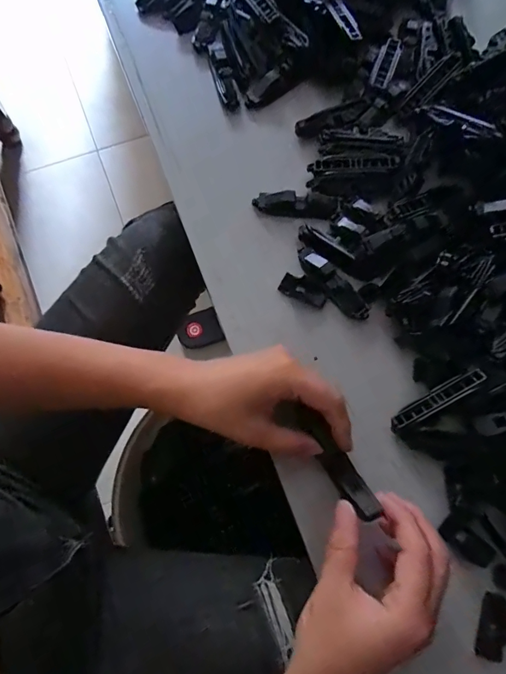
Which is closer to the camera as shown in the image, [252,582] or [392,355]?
[392,355]

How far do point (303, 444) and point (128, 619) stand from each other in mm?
265

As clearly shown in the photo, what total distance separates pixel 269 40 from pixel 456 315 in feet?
1.031

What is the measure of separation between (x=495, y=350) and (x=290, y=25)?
35.7cm

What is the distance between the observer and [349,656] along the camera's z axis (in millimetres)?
239

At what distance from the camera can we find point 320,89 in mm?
402

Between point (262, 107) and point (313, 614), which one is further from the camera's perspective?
point (262, 107)

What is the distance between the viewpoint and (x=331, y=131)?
39.4 cm

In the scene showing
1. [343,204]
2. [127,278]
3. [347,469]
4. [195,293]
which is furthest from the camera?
[195,293]

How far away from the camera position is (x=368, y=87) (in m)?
0.399

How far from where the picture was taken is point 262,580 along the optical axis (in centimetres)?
42.8

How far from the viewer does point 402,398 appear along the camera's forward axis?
1.096 ft

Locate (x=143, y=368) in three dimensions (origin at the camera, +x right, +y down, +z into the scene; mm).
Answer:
(-76, 22, 294)

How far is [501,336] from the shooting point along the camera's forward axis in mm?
321

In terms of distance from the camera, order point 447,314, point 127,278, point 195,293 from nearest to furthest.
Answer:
1. point 447,314
2. point 127,278
3. point 195,293

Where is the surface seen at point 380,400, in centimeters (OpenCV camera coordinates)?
(10.2, 5.0, 33.7)

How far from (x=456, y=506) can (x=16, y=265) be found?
66.7 cm

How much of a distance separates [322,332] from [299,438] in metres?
0.099

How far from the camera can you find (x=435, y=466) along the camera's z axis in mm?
322

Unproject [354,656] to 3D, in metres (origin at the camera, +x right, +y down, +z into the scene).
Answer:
(0.058, 0.181, 0.239)

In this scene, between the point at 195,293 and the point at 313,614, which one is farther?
the point at 195,293

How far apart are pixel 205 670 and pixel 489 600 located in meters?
0.260

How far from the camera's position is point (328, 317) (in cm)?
35.6
